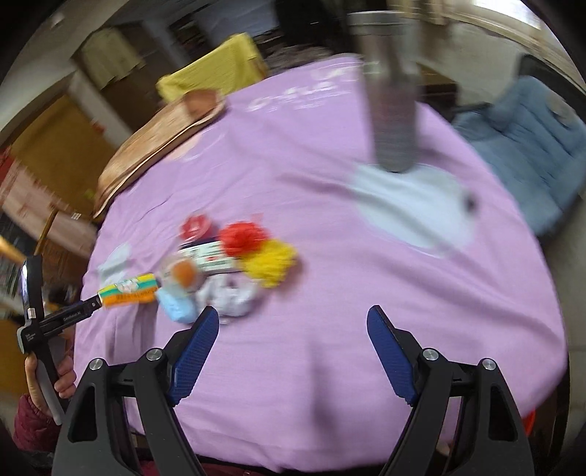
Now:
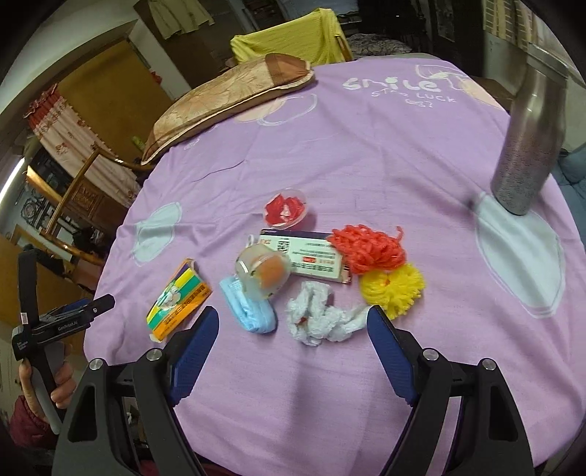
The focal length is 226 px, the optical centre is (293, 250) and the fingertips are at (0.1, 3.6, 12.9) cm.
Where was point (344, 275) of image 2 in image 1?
[238, 264]
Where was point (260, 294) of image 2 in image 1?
[183, 293]
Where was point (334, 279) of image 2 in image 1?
[231, 269]
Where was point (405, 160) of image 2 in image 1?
[285, 161]
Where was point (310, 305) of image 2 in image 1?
[213, 291]
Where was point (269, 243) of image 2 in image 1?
[185, 254]
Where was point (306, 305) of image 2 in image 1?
[208, 291]
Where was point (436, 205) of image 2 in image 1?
[313, 188]
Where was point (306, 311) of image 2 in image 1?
[210, 296]
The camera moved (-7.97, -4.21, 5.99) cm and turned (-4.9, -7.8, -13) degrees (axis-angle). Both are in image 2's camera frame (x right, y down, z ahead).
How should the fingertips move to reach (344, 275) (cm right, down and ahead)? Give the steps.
Match in image 1: (238, 264)
Lens distortion: small
Corrected for the turn = (238, 264) rotated by (4.9, 7.8, 13) degrees = (270, 236)
Shift in x = 270 - 344 = -74 px
Pixels from centre = 270 - 293 = -23 px
Depth = (focal length · move right - pixels from centre · move ahead) / shift = (226 · (-7.97) - (-23) · 5.99) / (-74) = (-1801.22 - (-137.77)) / (-74) = -1663.45 / (-74) = 22.5 cm
Right of the camera = (x - centre x) · depth / focal length = (344 - 293) · 22.5 / 226 = 5.1 cm
Down from the camera = (y - centre y) · depth / focal length = (275 - 250) · 22.5 / 226 = 2.5 cm
Offset = (right, down, depth) - fingertips = (5.1, 2.5, 22.5) - (0.1, 3.6, 12.9) = (5.0, -1.1, 9.6) cm
Between the fingers? no
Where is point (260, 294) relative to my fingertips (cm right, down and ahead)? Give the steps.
Match in image 1: (183, 293)
Lens distortion: too large to triangulate
Depth ≈ 21.5 cm
Right of the camera = (x - centre x) · depth / focal length = (260 - 293) · 21.5 / 226 = -3.1 cm
Down from the camera = (y - centre y) · depth / focal length = (294 - 250) · 21.5 / 226 = 4.2 cm
Offset = (right, down, depth) - fingertips = (-3.1, 4.2, 21.5) - (0.1, 3.6, 12.9) = (-3.2, 0.6, 8.6) cm
Between the fingers? no
